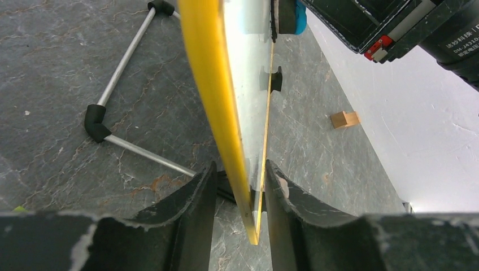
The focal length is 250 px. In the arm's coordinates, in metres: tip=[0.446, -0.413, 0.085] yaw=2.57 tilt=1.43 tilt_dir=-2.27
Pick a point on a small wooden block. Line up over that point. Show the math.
Small wooden block: pixel (344, 119)
Spot straight below the gripper: (183, 191)
Gap right in the picture ≈ 0.289 m
Gap up in the picture ≈ 0.178 m
Picture right, in the arm's axes = (cos(yaw), sin(yaw)) = (cos(2.57), sin(2.57)) = (-0.841, 0.541)
Picture up, in the arm's axes = (-sin(yaw), cos(yaw)) = (-0.541, -0.841)
Move = gap right · picture right + gap up · picture up = 0.289 · (-0.841, 0.541) + 0.178 · (-0.541, -0.841) = (-0.339, 0.007) m
Target = tip + move = (0.446, -0.413) + (-0.339, 0.007) = (0.107, -0.406) m
Length of the move = √((-0.339)² + 0.007²) = 0.339 m
Lined up already (within 0.02 m)? 0.339 ≥ 0.02, so no
